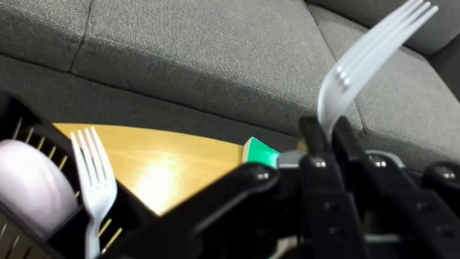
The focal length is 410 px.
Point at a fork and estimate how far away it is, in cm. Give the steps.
Position in the image: (98, 183)
Edges: (83, 202), (115, 198)
Apparent span = sqrt((115 - 83)**2 + (202 - 198)**2) = 32 px
True span ~ 2.0 cm
Depth = focal length * true span / apparent span = 410 * 2.0 / 32 = 25.6 cm
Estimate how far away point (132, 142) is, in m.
0.44
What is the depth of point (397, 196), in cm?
10.2
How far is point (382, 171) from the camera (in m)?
0.12
